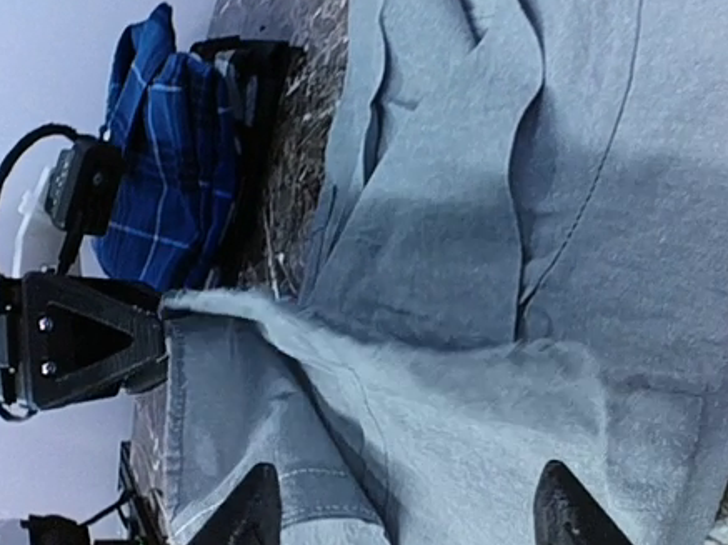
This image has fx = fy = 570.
In the picture, is moving to the plaid cloth located at (167,102) from the centre a move away from or towards the right edge?
Answer: away from
To reach the plaid cloth located at (167,102) from the image centre, should the gripper move away from or towards the image's left edge?
Answer: towards
